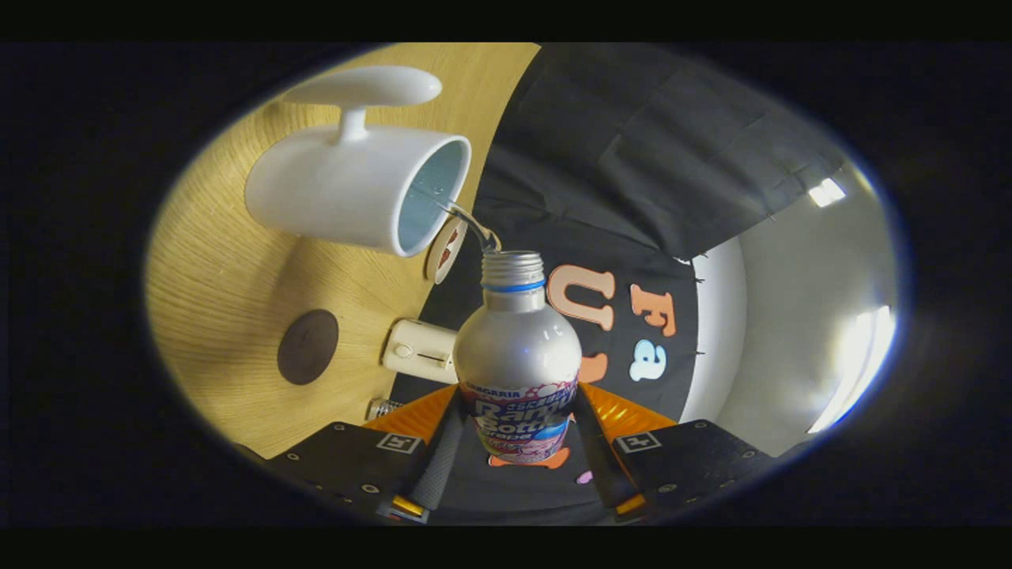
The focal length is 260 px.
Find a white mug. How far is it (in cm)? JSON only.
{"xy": [345, 182], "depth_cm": 5.8}
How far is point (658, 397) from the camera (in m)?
0.882
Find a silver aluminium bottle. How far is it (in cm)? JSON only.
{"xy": [518, 352], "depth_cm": 10.3}
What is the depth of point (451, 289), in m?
0.847
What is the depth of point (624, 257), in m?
1.051
